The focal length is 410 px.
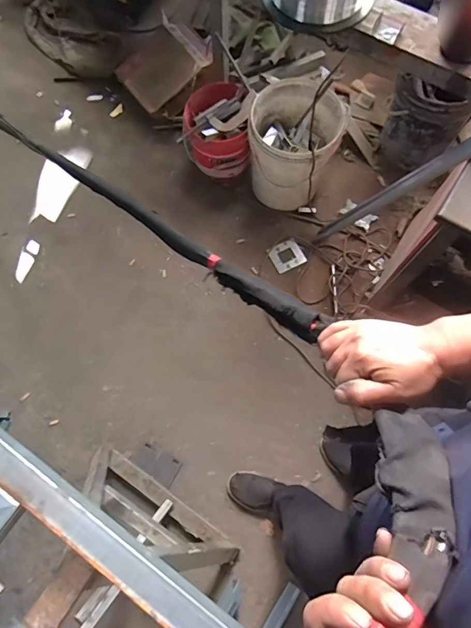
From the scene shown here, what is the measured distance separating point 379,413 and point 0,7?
2.42m

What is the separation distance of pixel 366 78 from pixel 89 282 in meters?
1.45

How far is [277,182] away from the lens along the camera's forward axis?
1.40 m

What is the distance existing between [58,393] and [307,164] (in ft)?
3.74

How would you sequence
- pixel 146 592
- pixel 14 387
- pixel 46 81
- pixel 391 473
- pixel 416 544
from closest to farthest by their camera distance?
pixel 416 544, pixel 391 473, pixel 146 592, pixel 14 387, pixel 46 81

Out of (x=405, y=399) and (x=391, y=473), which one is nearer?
(x=391, y=473)

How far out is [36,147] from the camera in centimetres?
105.7

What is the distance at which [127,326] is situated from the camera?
1488mm

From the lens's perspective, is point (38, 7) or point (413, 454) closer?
point (413, 454)

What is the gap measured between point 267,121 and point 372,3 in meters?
0.54

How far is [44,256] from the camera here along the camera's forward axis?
5.064 feet

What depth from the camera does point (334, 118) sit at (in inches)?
54.78

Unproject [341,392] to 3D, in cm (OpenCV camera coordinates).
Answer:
(10.9, 8.1, 42.4)

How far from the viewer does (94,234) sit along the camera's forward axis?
1557 mm

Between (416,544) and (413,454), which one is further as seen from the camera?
(413,454)

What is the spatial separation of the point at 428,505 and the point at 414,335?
0.548 feet

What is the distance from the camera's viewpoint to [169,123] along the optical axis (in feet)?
5.39

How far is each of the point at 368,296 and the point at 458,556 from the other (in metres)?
1.28

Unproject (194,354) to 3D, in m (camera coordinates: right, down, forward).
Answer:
(-0.141, 0.140, 1.432)

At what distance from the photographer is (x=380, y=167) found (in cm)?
171.1

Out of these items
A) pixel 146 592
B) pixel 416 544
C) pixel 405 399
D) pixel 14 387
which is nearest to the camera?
pixel 416 544

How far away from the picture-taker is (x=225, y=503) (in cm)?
129.1

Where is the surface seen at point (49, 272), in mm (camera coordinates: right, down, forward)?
(-691, -153, 1528)
